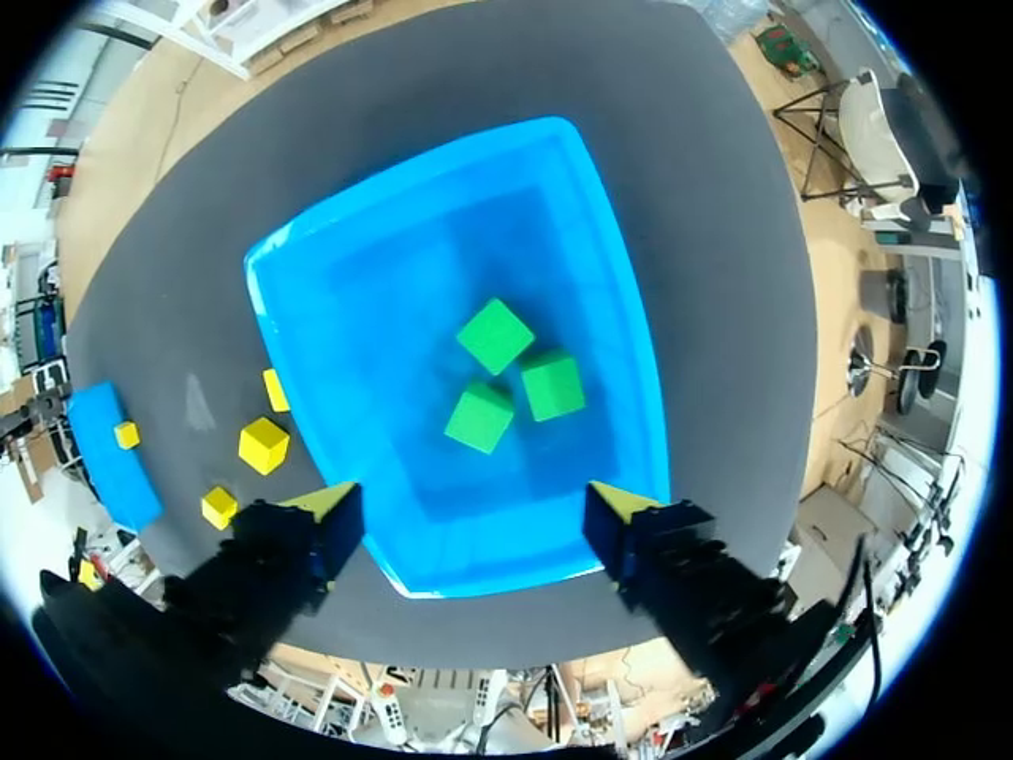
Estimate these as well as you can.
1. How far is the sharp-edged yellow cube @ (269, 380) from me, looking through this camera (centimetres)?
19.3cm
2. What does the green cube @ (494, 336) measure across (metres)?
0.029m
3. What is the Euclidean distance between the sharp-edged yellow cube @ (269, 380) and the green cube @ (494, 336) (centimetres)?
15.4cm
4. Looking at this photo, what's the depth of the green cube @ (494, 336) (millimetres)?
169mm
